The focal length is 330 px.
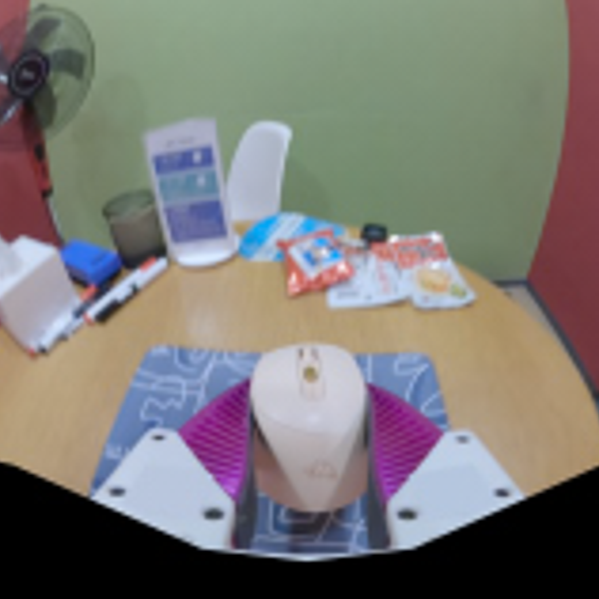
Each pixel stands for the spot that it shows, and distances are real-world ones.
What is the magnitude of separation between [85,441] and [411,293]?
0.403 meters

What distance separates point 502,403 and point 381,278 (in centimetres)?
22.1

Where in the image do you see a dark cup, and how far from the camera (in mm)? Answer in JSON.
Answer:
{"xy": [130, 221], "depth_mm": 432}

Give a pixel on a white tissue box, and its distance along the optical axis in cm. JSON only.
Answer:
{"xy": [32, 290], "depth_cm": 31.3}

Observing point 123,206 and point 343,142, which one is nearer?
point 123,206

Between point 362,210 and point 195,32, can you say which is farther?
point 362,210

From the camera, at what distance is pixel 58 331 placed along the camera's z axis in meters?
0.341

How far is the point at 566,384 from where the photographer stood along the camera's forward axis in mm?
265

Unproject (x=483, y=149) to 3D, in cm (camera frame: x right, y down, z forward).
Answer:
(73.4, -57.5, 107.2)

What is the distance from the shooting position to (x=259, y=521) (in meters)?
0.202

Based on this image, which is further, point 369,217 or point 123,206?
point 369,217

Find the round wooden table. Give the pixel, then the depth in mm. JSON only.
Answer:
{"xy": [111, 388], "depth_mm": 298}

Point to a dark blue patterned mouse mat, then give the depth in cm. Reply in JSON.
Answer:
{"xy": [407, 377], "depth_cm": 30.3}

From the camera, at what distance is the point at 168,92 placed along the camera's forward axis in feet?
3.132

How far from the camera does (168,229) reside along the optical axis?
1.451ft

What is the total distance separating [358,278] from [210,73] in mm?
974

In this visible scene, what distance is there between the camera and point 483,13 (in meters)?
0.704

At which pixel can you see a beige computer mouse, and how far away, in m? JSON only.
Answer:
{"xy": [308, 422], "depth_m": 0.126}

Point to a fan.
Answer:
[36,73]

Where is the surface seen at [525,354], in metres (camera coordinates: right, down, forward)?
(0.254, 0.071, 0.310)

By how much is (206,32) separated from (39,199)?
3.460ft

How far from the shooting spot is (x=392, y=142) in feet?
3.556

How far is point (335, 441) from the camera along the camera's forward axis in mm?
126
